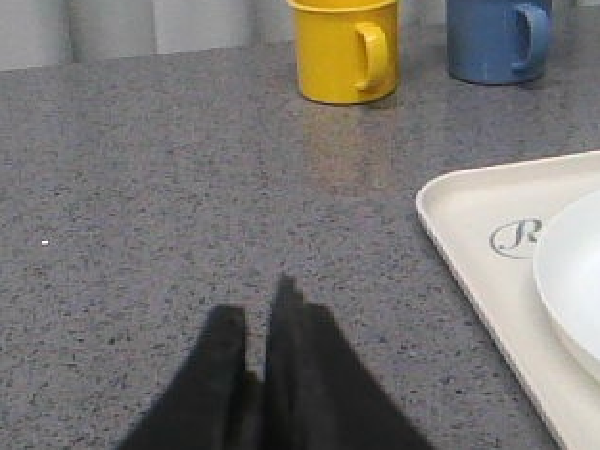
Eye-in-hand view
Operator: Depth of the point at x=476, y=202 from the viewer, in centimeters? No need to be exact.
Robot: 49
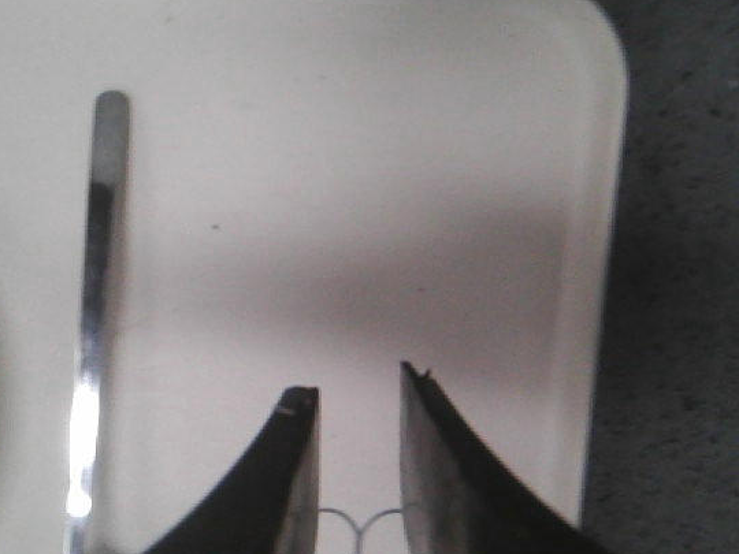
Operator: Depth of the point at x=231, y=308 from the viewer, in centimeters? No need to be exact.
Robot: 20
